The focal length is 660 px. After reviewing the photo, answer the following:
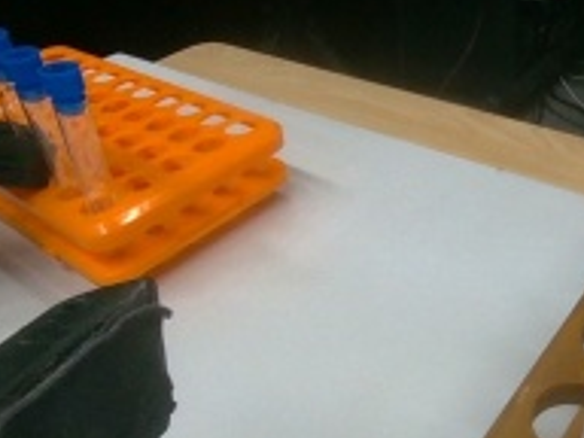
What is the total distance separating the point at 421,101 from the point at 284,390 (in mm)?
319

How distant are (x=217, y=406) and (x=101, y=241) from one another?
98 millimetres

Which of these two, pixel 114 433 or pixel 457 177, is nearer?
pixel 114 433

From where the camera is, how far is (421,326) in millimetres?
298

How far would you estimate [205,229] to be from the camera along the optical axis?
1.200ft

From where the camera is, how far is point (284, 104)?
51.1 centimetres

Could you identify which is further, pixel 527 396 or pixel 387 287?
pixel 387 287

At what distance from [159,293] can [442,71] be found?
133.6cm

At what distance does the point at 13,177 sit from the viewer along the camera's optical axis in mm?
346

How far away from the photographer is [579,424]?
22.6 centimetres

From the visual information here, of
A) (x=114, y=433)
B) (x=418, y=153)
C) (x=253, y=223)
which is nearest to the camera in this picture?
(x=114, y=433)

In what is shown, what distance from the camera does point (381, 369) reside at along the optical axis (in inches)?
11.07

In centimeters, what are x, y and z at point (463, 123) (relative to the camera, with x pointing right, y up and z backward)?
(13.0, 7.2, -49.0)

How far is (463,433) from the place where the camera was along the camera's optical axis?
0.809 ft

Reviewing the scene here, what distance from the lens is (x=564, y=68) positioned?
1.864 metres

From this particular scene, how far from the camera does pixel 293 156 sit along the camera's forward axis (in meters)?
0.446

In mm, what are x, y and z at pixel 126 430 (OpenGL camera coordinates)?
(-19, -25, -80)

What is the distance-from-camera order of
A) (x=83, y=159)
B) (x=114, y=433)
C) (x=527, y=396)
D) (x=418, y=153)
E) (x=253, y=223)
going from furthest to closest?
(x=418, y=153), (x=253, y=223), (x=83, y=159), (x=527, y=396), (x=114, y=433)

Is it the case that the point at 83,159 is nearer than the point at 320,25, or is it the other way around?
the point at 83,159

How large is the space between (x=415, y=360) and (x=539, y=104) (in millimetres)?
1649

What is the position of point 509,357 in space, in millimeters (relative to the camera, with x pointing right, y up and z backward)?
(94, -60, -272)

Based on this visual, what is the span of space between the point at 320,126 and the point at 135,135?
0.135m

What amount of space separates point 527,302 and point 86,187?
0.211m
